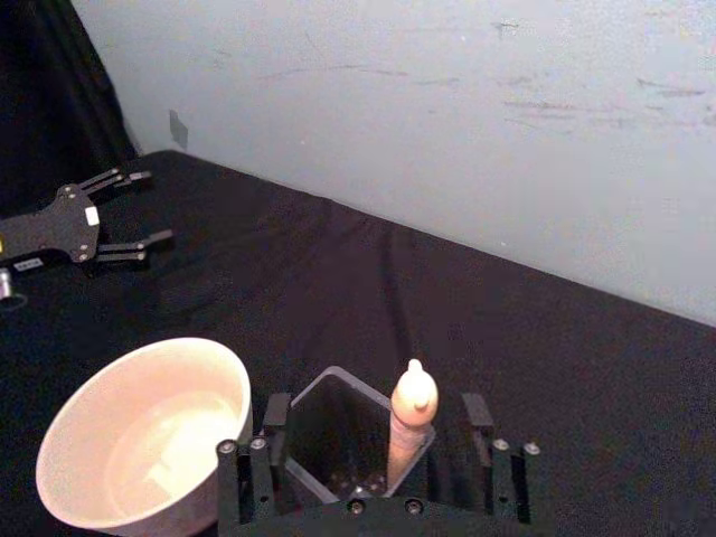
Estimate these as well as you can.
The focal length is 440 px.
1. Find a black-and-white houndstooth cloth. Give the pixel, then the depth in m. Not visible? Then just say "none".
none
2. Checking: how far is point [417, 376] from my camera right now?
0.158 m
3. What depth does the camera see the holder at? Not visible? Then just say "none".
0.242 m
